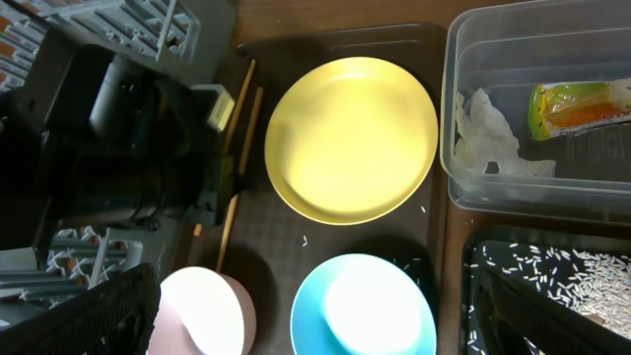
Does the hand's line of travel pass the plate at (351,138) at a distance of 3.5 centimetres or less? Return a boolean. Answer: False
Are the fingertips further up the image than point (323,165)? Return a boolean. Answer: False
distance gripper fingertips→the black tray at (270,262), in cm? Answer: 26.4
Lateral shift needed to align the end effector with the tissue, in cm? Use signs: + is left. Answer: -15.3
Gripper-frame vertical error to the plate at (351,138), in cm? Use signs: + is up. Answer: -3.8
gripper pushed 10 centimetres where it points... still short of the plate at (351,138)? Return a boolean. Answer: True
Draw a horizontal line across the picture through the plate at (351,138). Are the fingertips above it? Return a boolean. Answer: False
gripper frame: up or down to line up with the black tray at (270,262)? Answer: down
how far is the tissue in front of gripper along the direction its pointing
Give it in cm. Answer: 19.7
